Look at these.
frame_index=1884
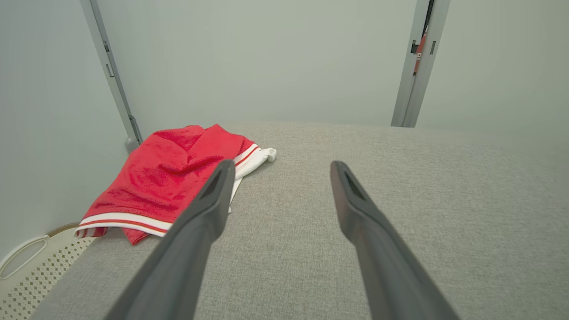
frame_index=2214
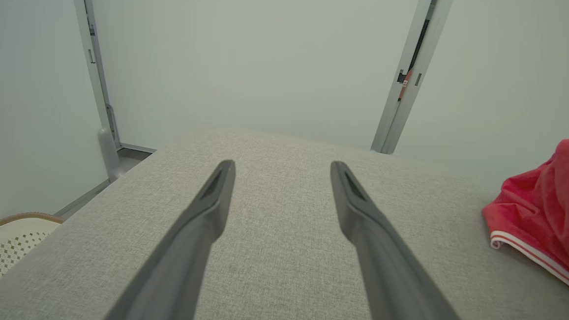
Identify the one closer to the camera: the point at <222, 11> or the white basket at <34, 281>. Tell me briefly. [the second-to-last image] the white basket at <34, 281>
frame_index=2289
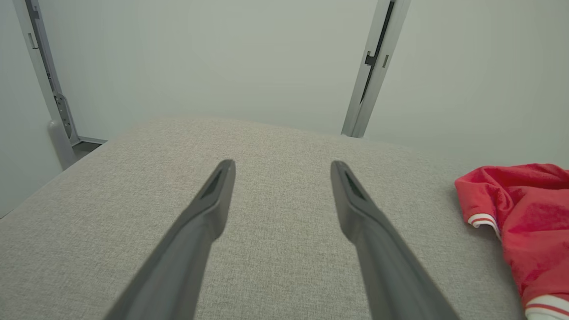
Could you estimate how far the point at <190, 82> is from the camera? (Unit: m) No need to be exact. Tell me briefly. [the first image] I'd estimate 0.81 m.
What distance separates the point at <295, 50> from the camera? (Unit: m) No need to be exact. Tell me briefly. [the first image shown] About 0.71 m.
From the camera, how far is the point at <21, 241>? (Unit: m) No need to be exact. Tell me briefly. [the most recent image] 0.21 m from the camera.
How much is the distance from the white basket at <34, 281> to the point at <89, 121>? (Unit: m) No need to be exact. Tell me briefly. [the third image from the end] Roughly 0.39 m in a straight line.
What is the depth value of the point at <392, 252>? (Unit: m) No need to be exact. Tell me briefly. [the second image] Estimated at 0.06 m.
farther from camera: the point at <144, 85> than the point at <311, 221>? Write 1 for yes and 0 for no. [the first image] 1
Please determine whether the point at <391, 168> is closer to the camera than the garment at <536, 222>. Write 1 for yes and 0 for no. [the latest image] 0
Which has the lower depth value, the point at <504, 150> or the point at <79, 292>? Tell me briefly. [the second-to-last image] The point at <79, 292> is closer to the camera.
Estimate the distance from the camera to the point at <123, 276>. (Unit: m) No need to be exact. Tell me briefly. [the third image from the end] It's about 0.22 m away.
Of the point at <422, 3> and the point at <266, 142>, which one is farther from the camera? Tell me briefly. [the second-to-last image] It's the point at <422, 3>.
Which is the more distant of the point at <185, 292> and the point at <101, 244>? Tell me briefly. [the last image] It would be the point at <101, 244>.
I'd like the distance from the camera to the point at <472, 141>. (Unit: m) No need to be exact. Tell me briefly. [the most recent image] The camera is 0.79 m from the point at <472, 141>.
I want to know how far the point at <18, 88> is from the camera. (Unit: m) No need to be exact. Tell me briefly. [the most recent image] It's roughly 0.50 m from the lens.
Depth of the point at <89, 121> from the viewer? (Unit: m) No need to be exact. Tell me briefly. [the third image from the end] It's about 0.59 m away.
